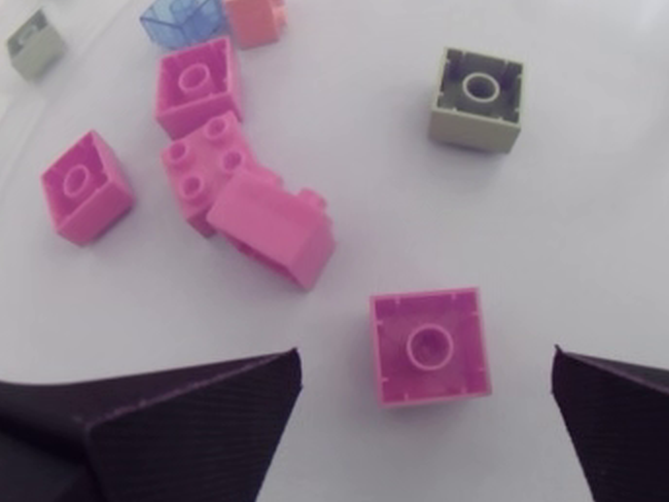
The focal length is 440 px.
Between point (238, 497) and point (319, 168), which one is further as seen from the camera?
point (319, 168)

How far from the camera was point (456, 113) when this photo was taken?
5.44 inches

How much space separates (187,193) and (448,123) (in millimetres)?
92

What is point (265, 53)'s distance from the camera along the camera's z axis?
18.3 centimetres

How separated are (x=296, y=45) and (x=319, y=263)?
10.4cm

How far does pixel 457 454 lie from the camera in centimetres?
12.8

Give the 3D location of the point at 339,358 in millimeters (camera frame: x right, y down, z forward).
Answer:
(1, 35, 142)

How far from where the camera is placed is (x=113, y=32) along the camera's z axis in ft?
0.670

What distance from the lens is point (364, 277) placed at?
0.487 ft

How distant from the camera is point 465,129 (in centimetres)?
14.4

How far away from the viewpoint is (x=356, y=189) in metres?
0.158

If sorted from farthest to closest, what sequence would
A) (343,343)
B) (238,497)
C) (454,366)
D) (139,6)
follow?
1. (139,6)
2. (343,343)
3. (454,366)
4. (238,497)

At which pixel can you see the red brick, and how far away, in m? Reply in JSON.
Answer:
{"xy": [430, 347], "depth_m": 0.121}

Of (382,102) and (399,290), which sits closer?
(399,290)

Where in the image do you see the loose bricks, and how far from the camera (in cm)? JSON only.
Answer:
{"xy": [218, 162], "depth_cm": 14.3}

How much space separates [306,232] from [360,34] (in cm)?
11.0

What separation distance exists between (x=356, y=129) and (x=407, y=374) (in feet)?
0.310

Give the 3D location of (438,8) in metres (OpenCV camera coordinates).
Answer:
(0.044, -0.115, 0.182)

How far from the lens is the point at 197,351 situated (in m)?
0.148
